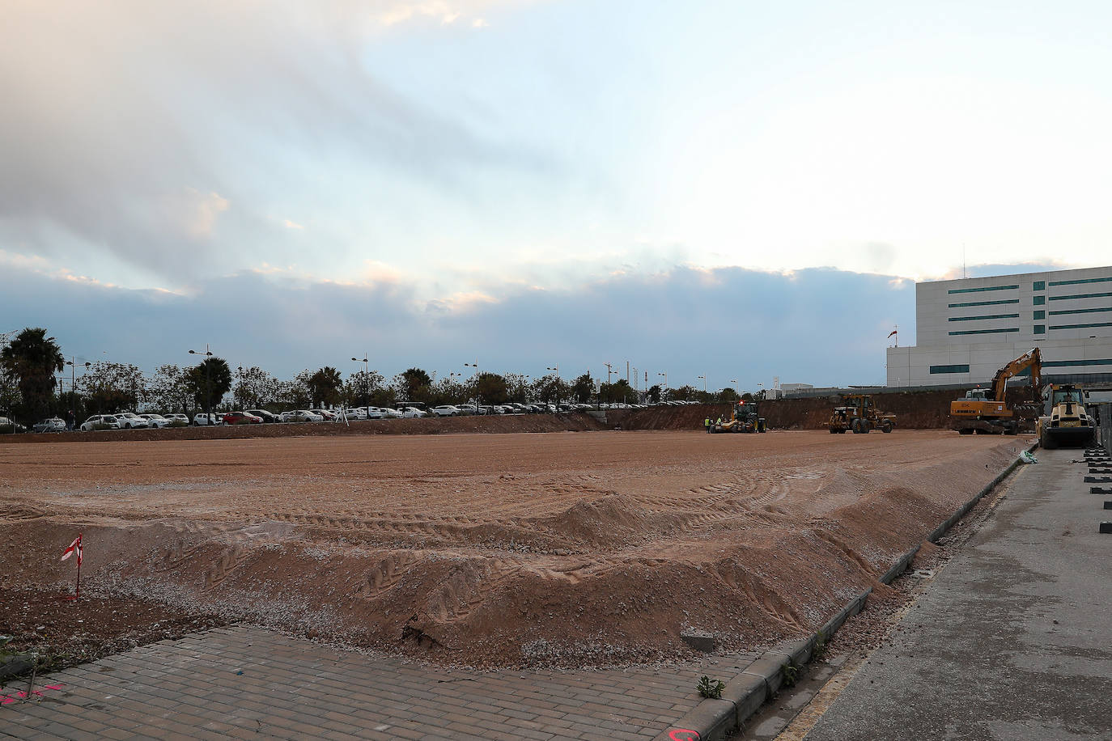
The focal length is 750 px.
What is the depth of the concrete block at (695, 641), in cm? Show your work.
Edge pixels: (680, 636), (715, 645)
True span ≈ 29.5 cm
Span in pixels = √((715 − 680)² + (645 − 636)²) = 36 px
Distance from the camera = focal length × true span / span in pixels = 750 × 29.5 / 36 = 614.6 cm
